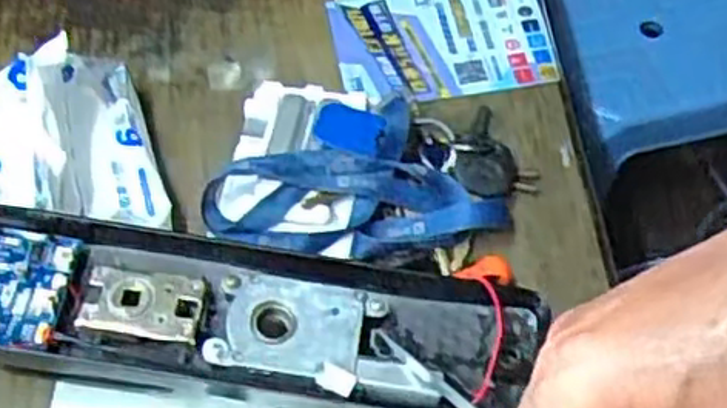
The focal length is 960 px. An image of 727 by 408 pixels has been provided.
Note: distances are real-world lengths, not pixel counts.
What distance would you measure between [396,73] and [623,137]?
1.707 feet

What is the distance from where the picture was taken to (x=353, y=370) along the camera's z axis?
435mm

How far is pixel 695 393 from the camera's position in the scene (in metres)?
0.243

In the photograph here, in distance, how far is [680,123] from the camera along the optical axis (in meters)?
1.054

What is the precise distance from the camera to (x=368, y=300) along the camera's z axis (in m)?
0.462

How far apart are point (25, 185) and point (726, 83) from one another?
2.582 feet

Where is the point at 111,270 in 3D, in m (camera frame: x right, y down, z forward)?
(-0.122, 0.032, 0.463)

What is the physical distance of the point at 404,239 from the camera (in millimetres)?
517

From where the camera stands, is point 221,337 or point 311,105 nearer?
point 221,337

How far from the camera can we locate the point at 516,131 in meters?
0.573

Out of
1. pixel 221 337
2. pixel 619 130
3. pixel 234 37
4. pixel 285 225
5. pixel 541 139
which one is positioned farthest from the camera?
pixel 619 130

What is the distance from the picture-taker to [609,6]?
1109 mm

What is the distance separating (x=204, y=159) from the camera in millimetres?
559

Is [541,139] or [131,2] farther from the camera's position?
[131,2]

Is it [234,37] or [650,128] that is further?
[650,128]

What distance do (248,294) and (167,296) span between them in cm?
3.8

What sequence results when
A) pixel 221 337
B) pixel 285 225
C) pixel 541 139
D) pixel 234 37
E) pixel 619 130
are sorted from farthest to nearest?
pixel 619 130
pixel 234 37
pixel 541 139
pixel 285 225
pixel 221 337

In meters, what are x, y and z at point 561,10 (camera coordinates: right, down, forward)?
(0.226, -0.222, 1.096)

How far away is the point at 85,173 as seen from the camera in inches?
21.03

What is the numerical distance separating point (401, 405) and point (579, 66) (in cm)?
71.9

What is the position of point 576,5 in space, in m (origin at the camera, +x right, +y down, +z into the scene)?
(0.246, -0.229, 1.106)

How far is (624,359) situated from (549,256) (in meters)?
0.277

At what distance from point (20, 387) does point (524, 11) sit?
1.265 feet
